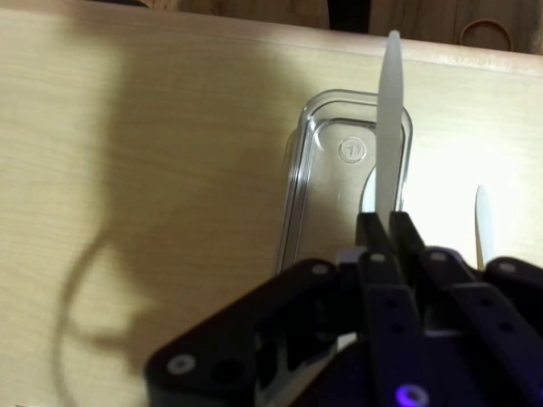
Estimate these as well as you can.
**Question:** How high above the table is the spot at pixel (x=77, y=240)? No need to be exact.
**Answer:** 0 mm

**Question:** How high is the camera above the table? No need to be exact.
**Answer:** 345 mm

